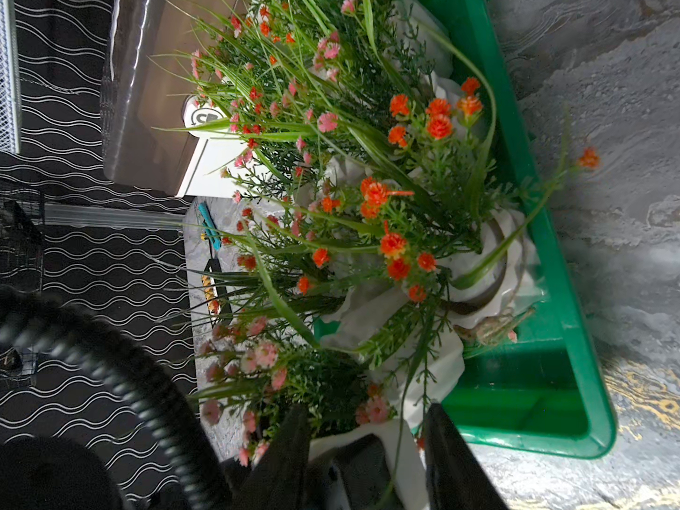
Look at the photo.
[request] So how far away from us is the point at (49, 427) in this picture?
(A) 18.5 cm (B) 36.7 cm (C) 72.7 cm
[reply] C
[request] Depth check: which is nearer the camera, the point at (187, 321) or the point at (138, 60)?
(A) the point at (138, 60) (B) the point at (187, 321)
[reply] A
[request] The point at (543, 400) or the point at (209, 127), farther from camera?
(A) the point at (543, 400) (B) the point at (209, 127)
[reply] B
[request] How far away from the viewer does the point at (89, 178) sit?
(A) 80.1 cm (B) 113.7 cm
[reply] A
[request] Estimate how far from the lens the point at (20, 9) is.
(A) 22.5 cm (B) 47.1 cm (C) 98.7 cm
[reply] B
